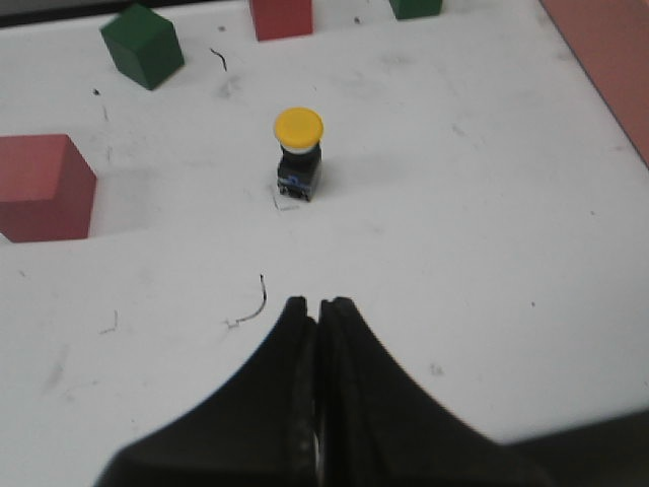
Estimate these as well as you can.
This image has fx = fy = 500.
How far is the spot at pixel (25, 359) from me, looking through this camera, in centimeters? It's about 36.2 cm away.
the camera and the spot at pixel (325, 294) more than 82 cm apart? No.
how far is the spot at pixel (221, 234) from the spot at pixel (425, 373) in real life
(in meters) I get 0.194 m.
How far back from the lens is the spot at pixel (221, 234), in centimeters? I'd say 41.3 cm.
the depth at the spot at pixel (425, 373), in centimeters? That's 35.8 cm.
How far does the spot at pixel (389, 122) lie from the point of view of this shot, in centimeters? That's 47.6 cm.
